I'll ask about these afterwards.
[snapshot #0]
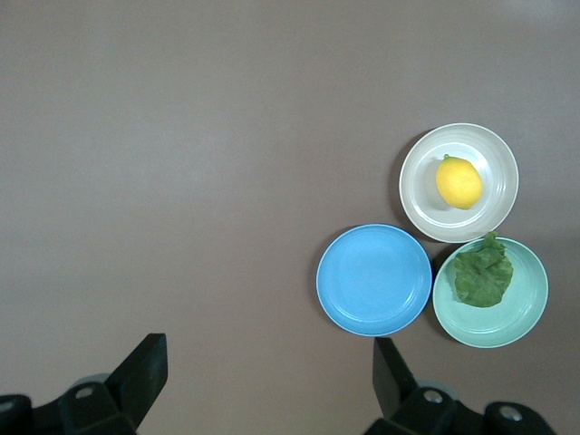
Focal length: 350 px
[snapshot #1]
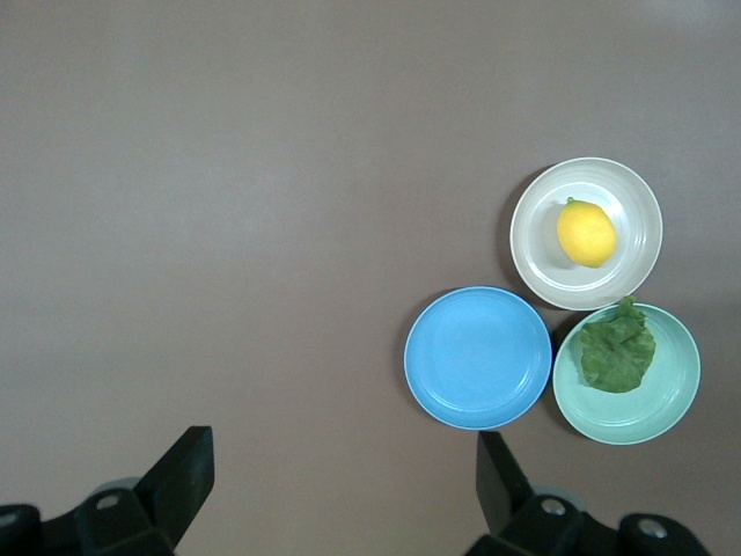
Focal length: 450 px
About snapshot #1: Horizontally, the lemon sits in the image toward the right.
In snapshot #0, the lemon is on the right.
